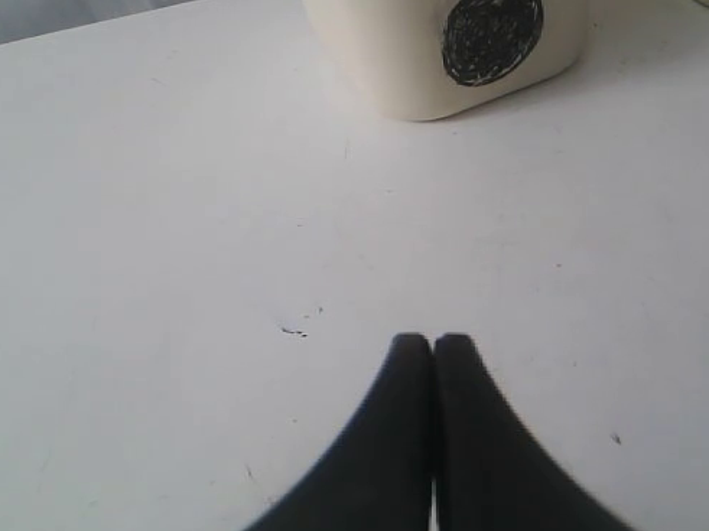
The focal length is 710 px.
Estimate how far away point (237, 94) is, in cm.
54.4
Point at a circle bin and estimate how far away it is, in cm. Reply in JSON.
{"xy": [439, 33], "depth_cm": 41.8}
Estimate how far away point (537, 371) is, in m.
0.301
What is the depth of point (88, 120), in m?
0.552
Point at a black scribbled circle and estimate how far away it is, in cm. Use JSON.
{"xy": [493, 29], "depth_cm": 43.0}
